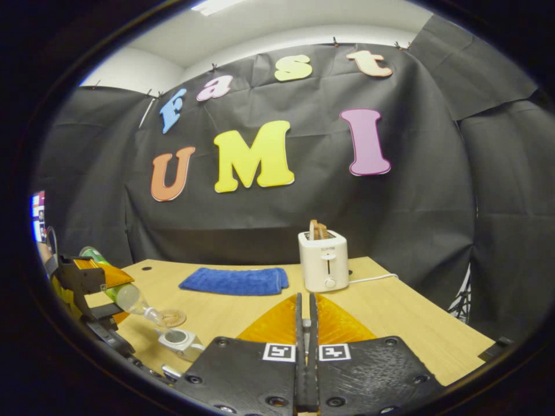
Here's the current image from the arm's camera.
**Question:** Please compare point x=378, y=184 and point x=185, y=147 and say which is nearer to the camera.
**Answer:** point x=378, y=184

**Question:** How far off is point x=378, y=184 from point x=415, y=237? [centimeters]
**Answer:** 27.1 centimetres

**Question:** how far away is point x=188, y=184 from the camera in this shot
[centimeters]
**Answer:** 86.1 centimetres

